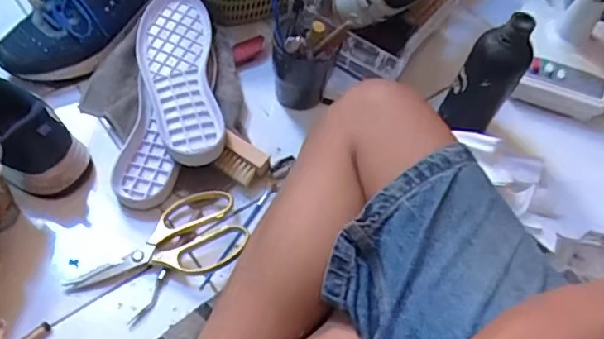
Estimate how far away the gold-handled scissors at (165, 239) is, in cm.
60.1
